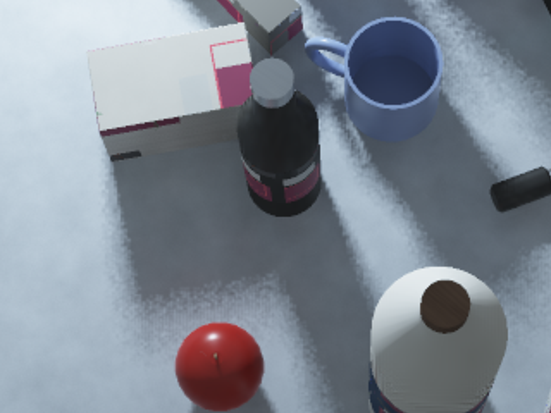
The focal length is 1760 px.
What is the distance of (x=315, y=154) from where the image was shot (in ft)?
4.309

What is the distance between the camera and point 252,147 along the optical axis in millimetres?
1274

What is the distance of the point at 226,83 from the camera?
53.71 inches

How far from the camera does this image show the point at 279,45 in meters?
1.445

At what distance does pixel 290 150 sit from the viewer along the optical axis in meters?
1.269

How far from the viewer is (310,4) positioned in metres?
1.463

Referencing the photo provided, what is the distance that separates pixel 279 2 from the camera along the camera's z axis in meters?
1.413

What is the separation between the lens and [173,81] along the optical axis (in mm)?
1367
